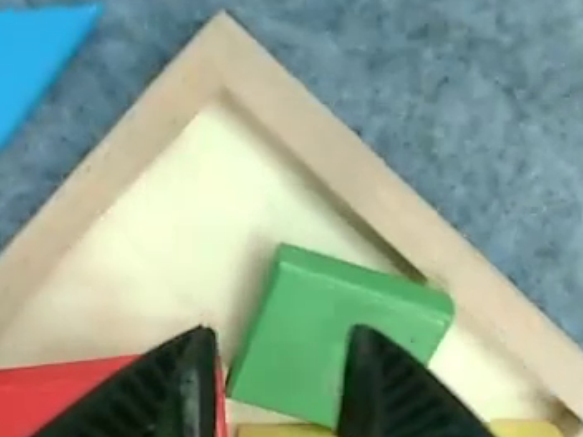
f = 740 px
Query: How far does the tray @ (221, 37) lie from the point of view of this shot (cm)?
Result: about 13.1 centimeters
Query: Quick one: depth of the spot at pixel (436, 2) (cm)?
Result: about 13.8 centimeters
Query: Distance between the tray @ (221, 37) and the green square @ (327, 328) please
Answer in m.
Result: about 0.059 meters
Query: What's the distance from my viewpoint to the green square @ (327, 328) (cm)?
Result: about 14.5 centimeters
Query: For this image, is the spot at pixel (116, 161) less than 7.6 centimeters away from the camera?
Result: no
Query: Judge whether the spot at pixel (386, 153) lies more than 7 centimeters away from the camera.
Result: yes
